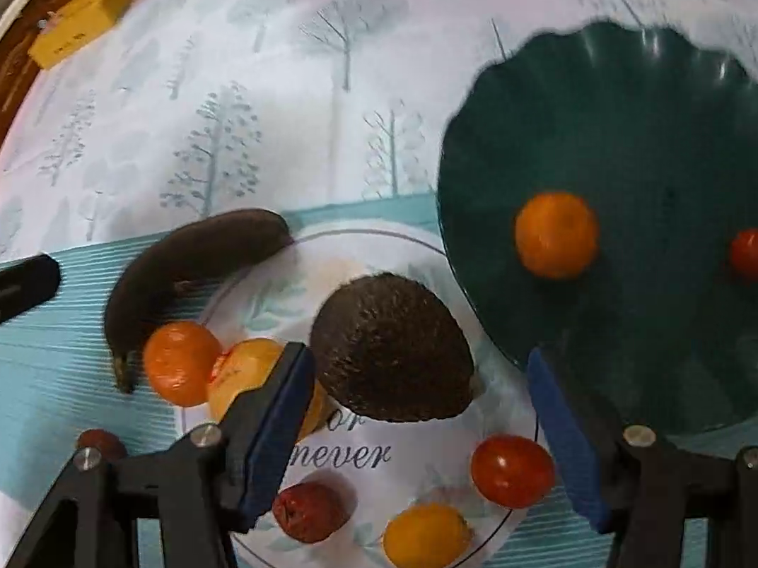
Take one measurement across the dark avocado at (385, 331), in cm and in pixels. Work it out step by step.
Actual size ≈ 6.1 cm
Endpoints: (370, 274), (410, 422)
Size in pixels = √((410 - 370)² + (422 - 274)²) = 153 px
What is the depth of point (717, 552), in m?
0.051
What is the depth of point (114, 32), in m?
0.413
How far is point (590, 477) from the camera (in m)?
0.069
